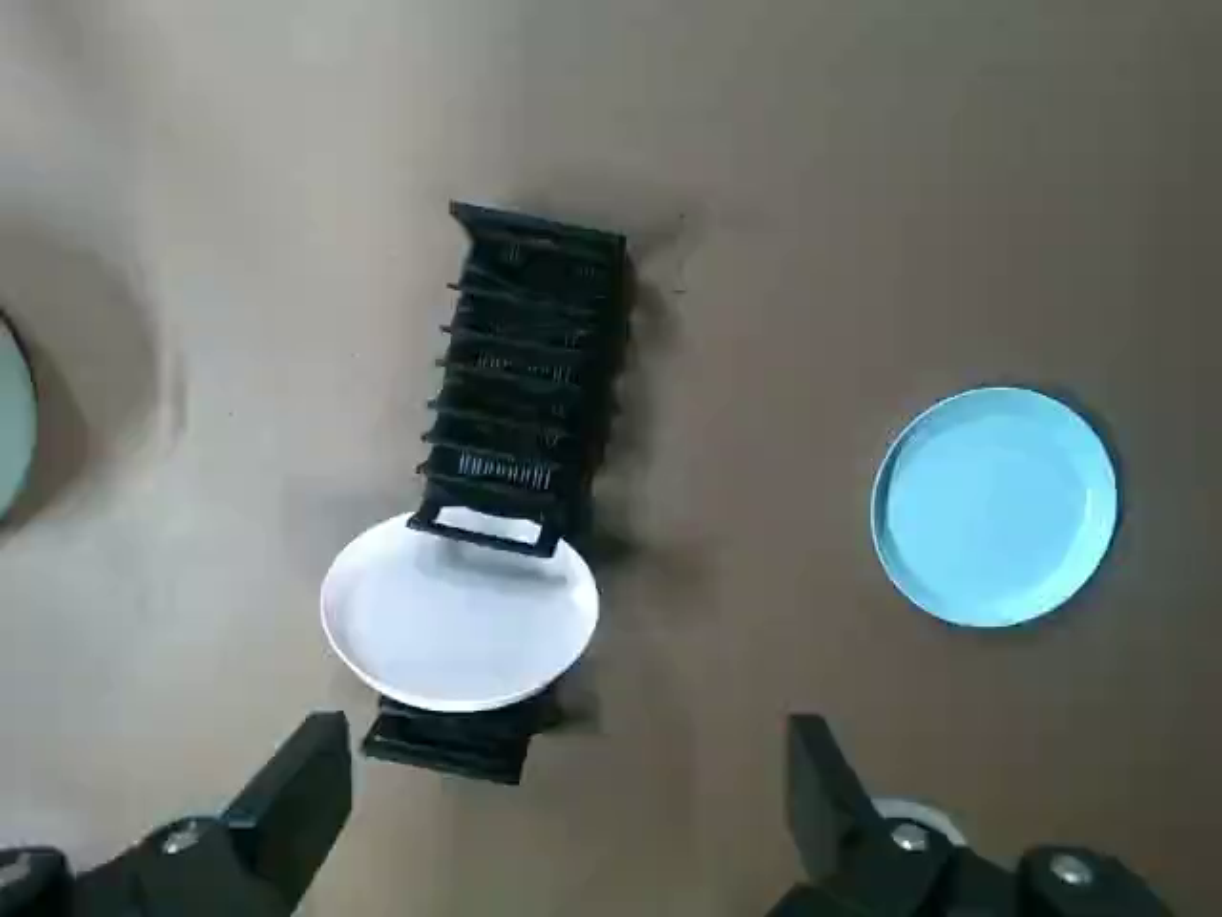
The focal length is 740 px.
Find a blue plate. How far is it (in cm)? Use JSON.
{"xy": [995, 505], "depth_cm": 57.1}
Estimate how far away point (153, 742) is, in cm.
62.5
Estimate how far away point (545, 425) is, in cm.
54.2
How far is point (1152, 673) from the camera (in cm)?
58.6
